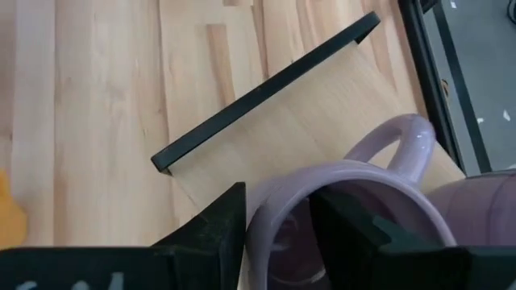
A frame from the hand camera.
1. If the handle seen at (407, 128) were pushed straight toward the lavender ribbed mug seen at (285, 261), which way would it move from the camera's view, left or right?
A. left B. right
A.
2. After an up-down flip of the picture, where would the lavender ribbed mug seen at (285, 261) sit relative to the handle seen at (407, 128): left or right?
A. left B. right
A.
